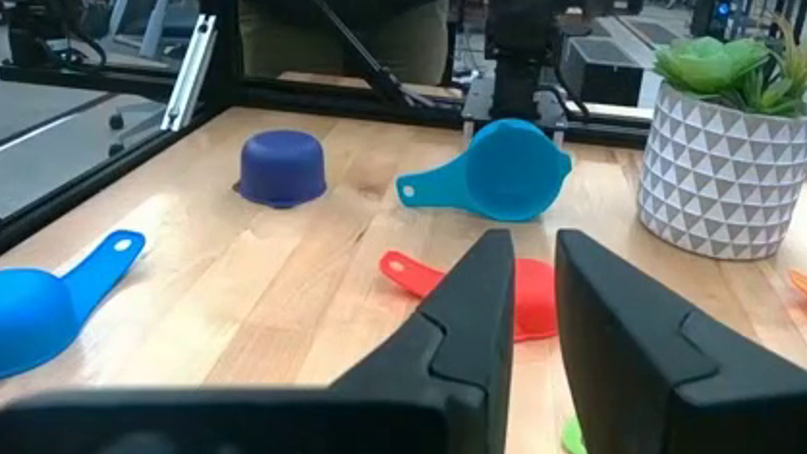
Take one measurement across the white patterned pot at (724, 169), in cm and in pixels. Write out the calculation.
Physical size ≈ 12.4 cm
Edge pixels: (643, 162), (799, 187)
Apparent size = √((799 − 643)² + (187 − 162)²) = 158 px
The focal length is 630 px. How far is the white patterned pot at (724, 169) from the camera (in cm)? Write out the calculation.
Depth = focal length × physical size / apparent size = 630 × 12.4 / 158 = 49.4 cm
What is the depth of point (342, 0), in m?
0.867
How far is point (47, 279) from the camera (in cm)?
35.2
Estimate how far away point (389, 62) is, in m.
0.950
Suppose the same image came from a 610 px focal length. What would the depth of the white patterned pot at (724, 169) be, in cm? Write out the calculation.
Depth = focal length × physical size / apparent size = 610 × 12.4 / 158 = 47.9 cm
